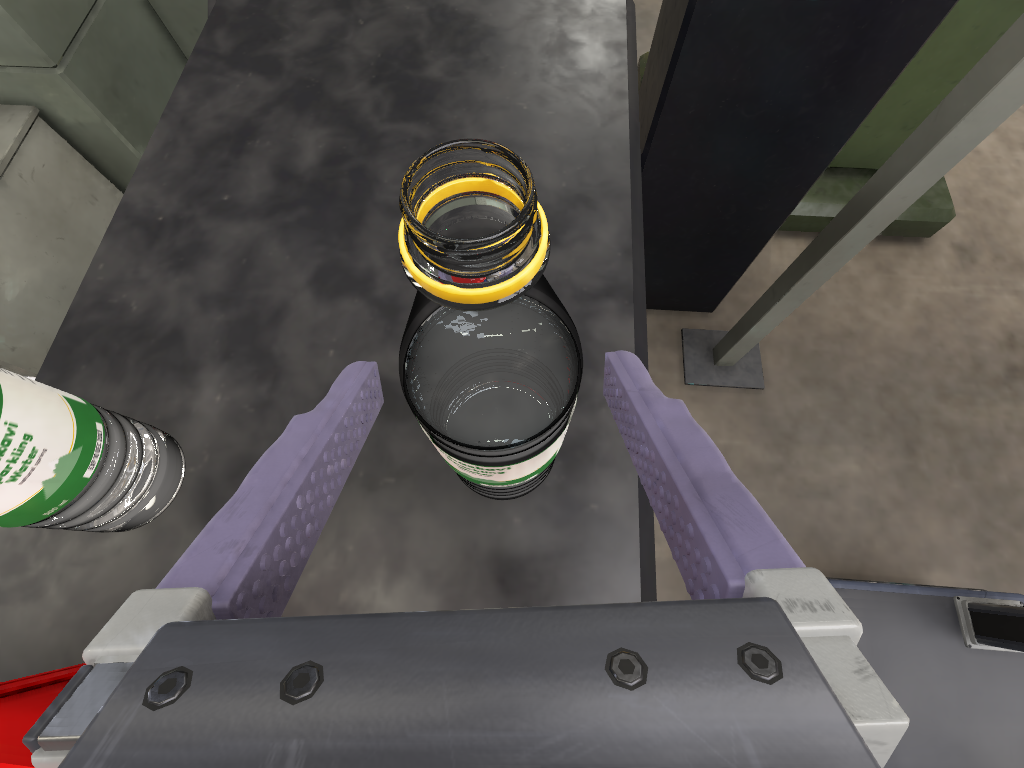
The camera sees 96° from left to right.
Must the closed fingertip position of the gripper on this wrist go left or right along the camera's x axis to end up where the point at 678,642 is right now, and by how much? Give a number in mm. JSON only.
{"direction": "right", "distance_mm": 27}

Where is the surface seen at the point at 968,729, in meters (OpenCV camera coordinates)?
(0.927, 0.702, 0.936)

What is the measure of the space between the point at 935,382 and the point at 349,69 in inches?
73.19

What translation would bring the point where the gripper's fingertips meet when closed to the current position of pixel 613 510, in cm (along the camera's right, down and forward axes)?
(6.7, 7.7, 10.2)

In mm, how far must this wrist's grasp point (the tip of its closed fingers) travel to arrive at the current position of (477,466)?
34

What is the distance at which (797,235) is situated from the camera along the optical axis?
5.518ft

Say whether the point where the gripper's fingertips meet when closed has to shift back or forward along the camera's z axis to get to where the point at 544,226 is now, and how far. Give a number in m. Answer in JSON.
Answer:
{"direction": "back", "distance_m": 0.072}

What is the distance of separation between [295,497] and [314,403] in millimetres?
214

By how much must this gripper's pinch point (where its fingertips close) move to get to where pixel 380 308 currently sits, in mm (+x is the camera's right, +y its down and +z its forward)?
(-85, -50, 153)

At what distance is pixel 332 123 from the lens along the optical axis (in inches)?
15.22

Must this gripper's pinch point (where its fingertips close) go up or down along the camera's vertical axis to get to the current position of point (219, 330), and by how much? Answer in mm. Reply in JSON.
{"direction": "up", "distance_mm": 34}

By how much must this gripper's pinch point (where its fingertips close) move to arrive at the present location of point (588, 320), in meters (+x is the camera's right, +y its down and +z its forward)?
(0.060, -0.041, 0.148)

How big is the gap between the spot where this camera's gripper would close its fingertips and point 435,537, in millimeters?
139

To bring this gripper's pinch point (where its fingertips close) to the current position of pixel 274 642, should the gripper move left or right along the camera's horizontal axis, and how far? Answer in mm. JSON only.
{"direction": "left", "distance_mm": 22}

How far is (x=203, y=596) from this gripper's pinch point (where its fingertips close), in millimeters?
110

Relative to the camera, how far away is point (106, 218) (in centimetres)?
131.9

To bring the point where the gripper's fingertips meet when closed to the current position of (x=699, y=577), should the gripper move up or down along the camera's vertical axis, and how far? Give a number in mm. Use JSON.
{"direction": "down", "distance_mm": 38}

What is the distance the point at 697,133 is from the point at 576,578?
970 mm

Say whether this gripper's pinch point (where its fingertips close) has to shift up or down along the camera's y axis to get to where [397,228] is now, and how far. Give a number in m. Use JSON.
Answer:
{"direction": "up", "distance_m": 0.114}

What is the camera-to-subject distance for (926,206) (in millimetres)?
1547
